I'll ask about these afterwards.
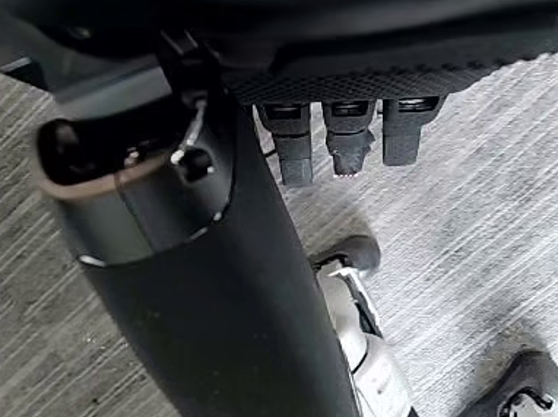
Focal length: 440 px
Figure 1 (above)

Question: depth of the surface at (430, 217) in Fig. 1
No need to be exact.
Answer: Estimated at 23 inches.

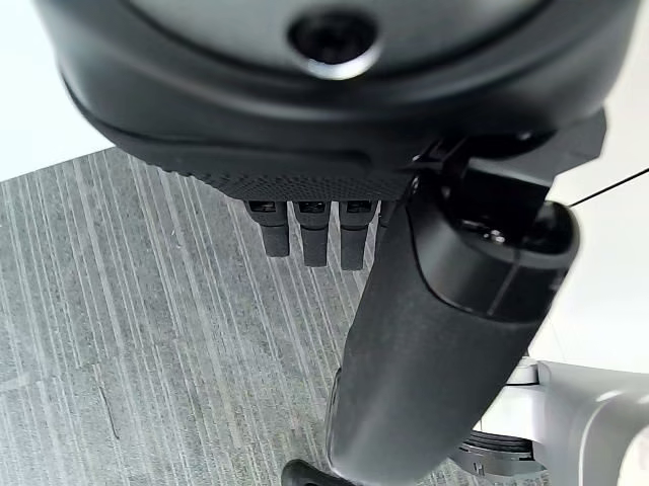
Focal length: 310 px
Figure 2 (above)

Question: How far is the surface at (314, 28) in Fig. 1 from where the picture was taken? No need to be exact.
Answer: Around 2 inches.

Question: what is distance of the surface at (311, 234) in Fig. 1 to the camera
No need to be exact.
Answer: I'd say 24 inches.

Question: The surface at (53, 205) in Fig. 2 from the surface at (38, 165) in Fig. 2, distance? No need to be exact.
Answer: roughly 4 inches

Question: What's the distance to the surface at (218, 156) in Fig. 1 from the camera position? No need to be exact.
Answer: 3 inches.

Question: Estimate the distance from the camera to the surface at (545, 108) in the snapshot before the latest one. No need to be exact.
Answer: It's 22 inches away.

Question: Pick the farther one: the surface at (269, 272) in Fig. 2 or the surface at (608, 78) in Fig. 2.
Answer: I think the surface at (269, 272) in Fig. 2.

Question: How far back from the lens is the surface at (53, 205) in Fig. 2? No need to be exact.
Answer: It's about 23 inches away.

